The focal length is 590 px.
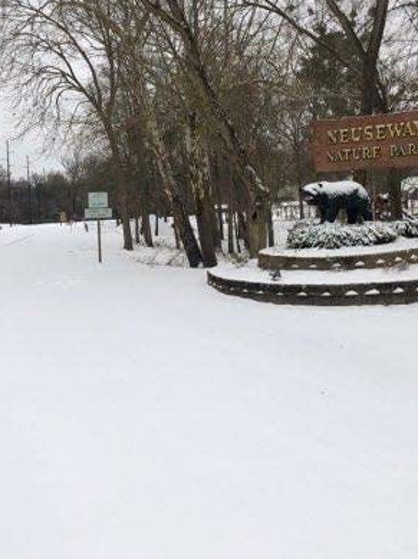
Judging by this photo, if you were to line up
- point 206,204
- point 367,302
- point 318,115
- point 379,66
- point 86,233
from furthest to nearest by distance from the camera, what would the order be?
point 86,233 → point 318,115 → point 379,66 → point 206,204 → point 367,302

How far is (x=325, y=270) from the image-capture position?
949 centimetres

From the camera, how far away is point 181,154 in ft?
74.0

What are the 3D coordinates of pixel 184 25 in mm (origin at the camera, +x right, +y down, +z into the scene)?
(-506, -5280, 11749)

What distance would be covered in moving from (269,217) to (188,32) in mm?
7954

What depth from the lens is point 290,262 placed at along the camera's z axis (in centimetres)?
997

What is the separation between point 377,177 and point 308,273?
83.2ft

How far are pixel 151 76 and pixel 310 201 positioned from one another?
646cm

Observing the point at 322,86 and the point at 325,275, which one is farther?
the point at 322,86

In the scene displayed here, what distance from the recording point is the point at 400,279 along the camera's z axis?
8.38 m

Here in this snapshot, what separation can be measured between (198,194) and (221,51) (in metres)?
4.33

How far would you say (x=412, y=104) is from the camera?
70.1 feet

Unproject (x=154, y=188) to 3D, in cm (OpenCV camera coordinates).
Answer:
(-329, -551, 3521)

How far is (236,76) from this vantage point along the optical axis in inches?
659

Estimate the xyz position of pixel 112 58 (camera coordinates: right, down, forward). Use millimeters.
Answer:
(-2881, -6630, 17098)

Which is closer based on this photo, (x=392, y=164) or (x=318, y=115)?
(x=392, y=164)

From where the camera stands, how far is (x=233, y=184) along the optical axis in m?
21.3

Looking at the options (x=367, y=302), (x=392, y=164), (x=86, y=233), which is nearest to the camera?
(x=367, y=302)

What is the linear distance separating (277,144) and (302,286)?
1744cm

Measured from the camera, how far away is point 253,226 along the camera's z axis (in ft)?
42.6

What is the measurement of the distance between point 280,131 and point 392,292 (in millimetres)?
16321

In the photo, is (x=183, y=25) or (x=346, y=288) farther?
(x=183, y=25)

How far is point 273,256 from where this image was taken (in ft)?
33.6
